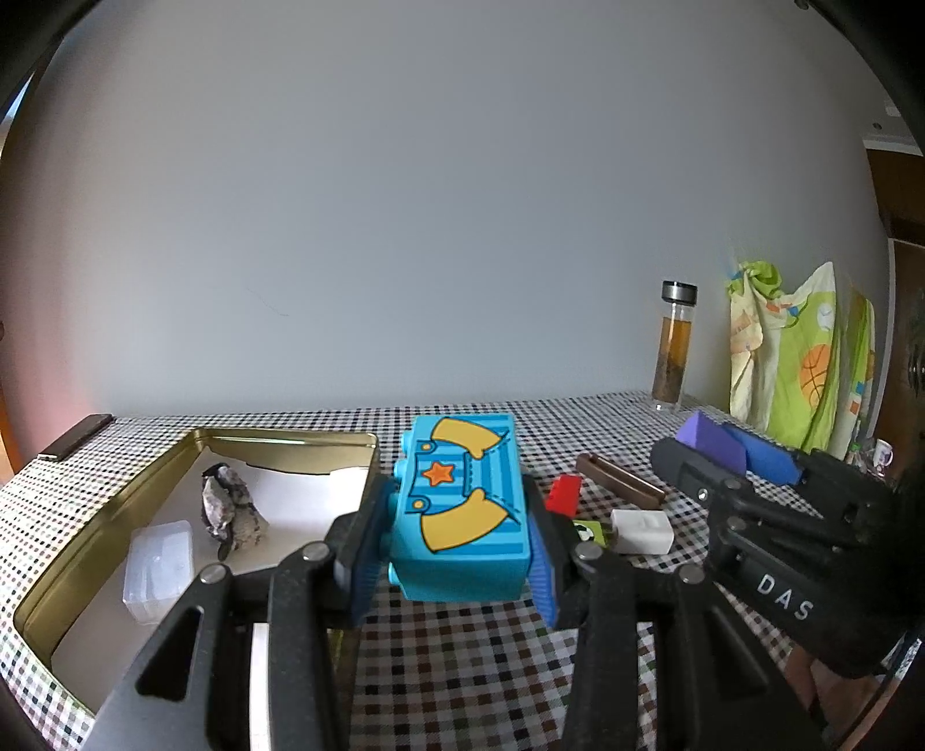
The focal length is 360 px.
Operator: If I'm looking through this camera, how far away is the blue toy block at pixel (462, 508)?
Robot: That's 10 cm.
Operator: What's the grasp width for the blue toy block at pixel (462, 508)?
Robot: Around 4 cm across.
